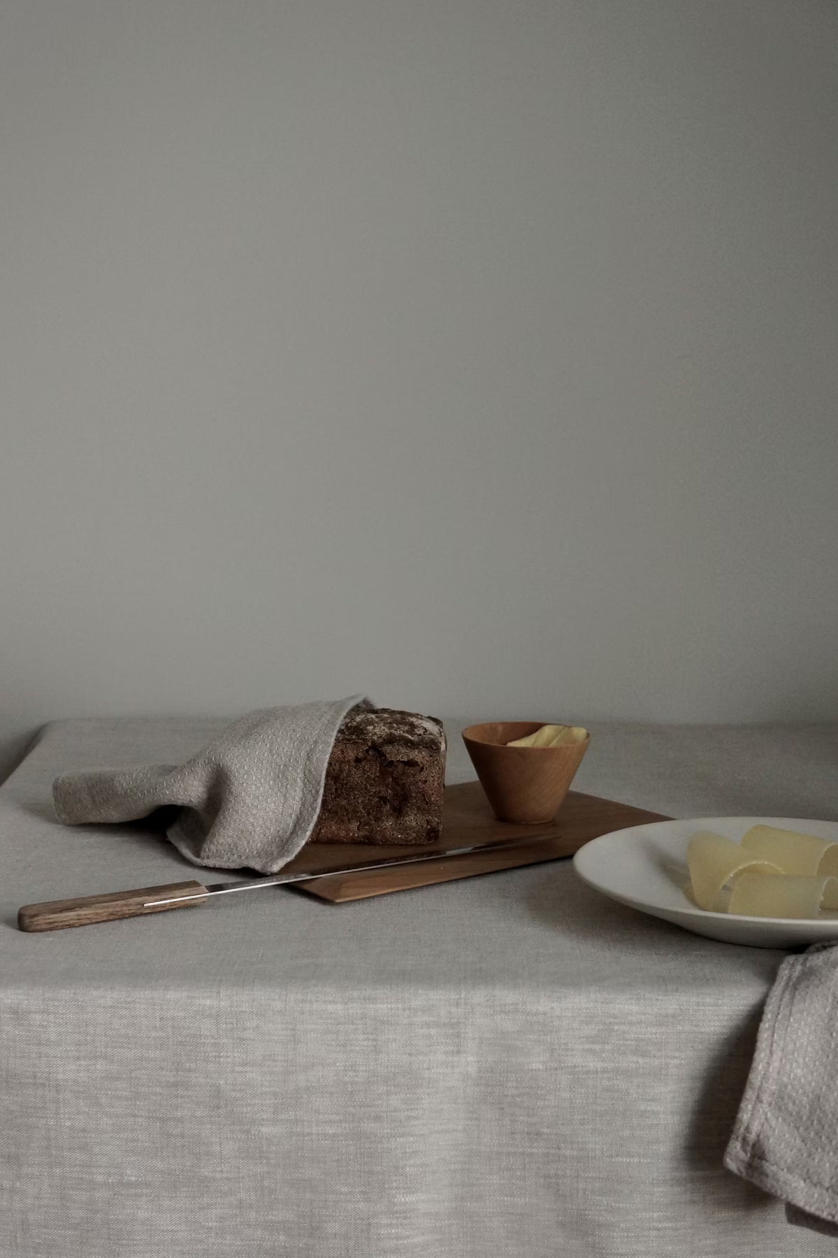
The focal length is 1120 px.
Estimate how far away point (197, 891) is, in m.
0.73
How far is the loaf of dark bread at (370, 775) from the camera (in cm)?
89.8
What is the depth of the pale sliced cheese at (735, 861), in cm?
69.8
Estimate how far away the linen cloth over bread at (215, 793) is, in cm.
90.1
